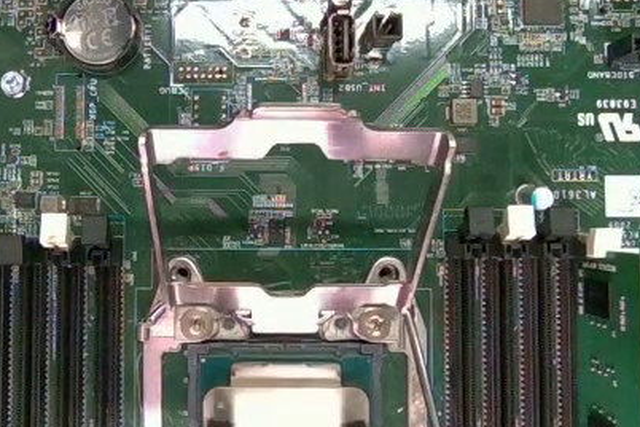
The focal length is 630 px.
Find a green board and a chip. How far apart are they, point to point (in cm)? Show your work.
Green board: pixel (511, 13), depth ≈ 17.5 cm
Chip: pixel (540, 0), depth ≈ 17.4 cm
Offset in the image plane ≈ 0.9 cm
Depth offset = 17.5 − 17.4 = 0.1 cm
Straight-line distance = √(offset in the image plane² + depth offset²) = √(0.9² + 0.1²) = 0.9 cm
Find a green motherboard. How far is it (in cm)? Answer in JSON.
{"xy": [589, 80], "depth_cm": 17.3}
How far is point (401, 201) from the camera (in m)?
0.171
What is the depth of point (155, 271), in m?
0.170
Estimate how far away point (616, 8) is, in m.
0.174
